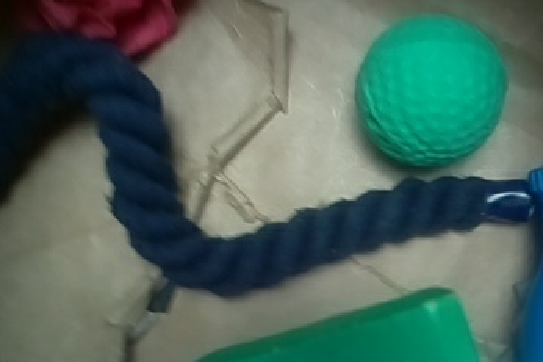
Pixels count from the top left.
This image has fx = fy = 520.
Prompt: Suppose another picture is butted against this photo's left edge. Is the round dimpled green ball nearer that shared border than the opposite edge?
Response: no

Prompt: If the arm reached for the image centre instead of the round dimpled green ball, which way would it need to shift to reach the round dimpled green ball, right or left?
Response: right

